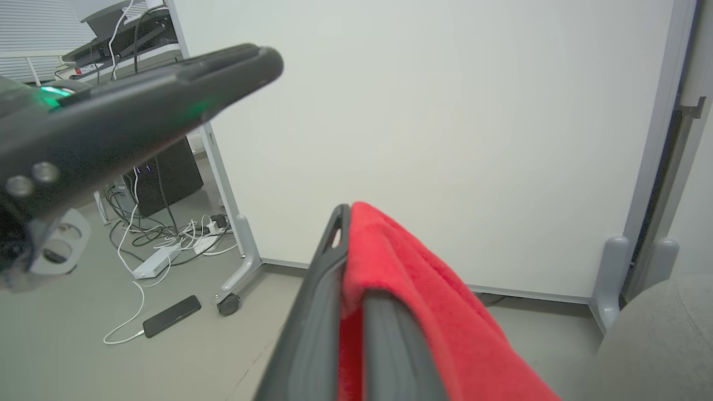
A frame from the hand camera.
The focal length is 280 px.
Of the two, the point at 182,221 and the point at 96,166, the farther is the point at 182,221.
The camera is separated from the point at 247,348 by 70.2 centimeters.
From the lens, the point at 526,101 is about 48.1 centimeters away.
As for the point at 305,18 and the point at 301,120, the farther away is the point at 301,120.
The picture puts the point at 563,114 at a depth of 46.9 centimeters.
